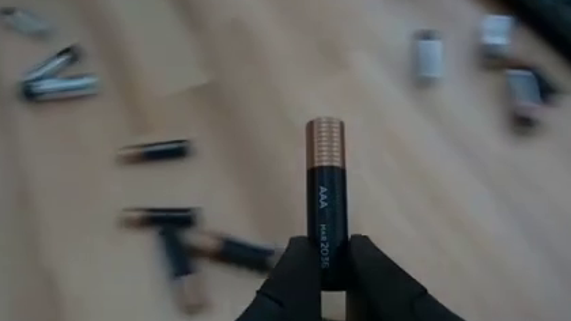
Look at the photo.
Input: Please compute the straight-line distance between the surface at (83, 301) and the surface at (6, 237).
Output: It's about 6.2 centimeters.
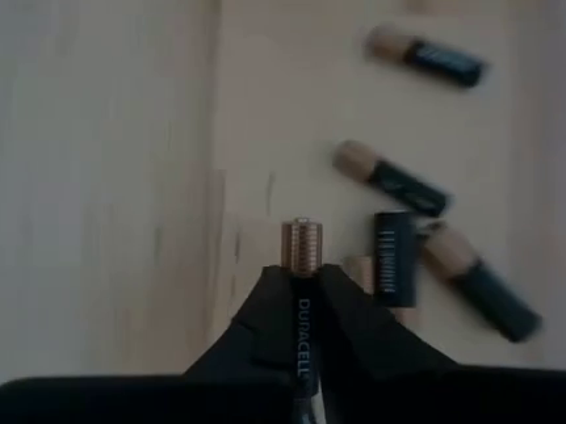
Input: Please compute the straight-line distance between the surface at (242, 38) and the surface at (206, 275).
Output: It's about 8.8 centimeters.
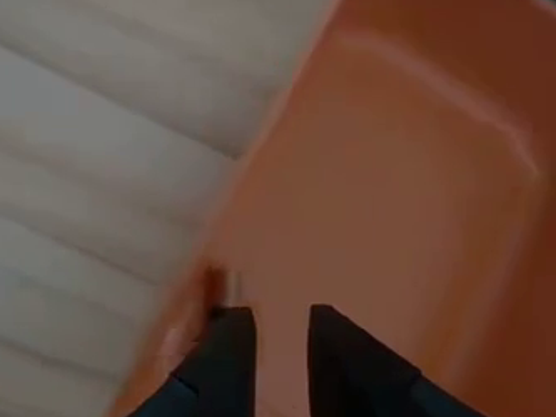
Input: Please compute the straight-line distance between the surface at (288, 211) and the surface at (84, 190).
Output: It's about 7.6 centimeters.
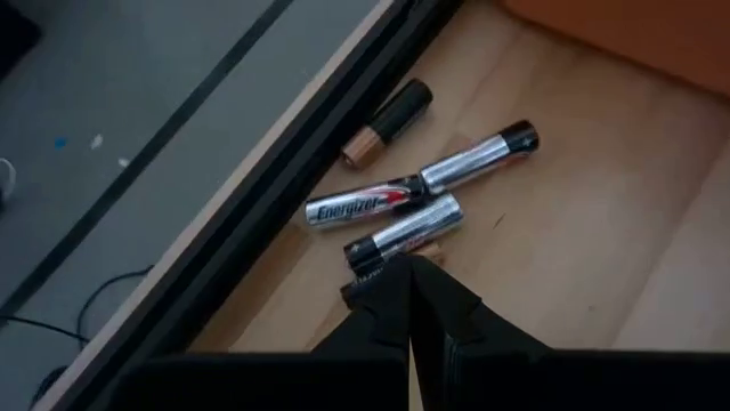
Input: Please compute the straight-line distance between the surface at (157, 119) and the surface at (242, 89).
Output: It's about 33.7 centimeters.
